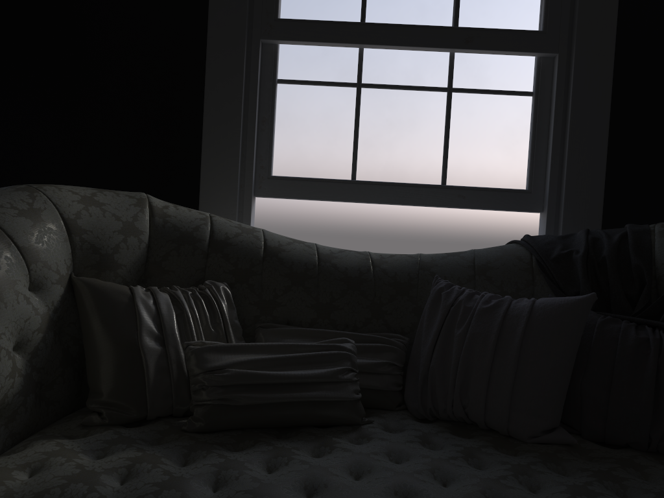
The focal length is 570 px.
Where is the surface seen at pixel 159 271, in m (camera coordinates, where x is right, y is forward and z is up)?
(-0.61, 2.03, -0.04)

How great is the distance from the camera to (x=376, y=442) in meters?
1.57

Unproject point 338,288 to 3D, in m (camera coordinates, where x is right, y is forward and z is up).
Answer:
(0.02, 2.11, -0.10)

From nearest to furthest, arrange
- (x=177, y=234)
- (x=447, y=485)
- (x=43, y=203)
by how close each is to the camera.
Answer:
(x=447, y=485), (x=43, y=203), (x=177, y=234)

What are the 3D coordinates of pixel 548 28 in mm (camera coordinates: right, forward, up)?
(981, 2609, 1051)

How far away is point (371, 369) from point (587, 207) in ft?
4.58

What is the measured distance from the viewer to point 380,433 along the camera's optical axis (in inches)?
64.8

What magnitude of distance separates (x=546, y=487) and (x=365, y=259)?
3.53 feet

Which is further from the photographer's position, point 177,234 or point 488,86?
point 488,86

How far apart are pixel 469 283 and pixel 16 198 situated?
153 centimetres

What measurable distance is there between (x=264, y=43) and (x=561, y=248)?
1.63 metres

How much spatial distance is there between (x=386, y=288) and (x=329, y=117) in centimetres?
102

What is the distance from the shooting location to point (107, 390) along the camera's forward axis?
5.30ft

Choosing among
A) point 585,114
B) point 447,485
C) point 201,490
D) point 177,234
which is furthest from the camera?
point 585,114

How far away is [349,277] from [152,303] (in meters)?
0.72

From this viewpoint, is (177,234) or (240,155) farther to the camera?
(240,155)

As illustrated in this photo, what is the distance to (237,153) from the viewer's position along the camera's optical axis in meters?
2.64

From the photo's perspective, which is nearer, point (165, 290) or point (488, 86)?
point (165, 290)

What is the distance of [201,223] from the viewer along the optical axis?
215cm

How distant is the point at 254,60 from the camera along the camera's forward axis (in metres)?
2.65

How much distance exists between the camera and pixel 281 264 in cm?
212

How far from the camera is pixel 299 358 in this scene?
1693 mm

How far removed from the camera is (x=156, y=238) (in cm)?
204
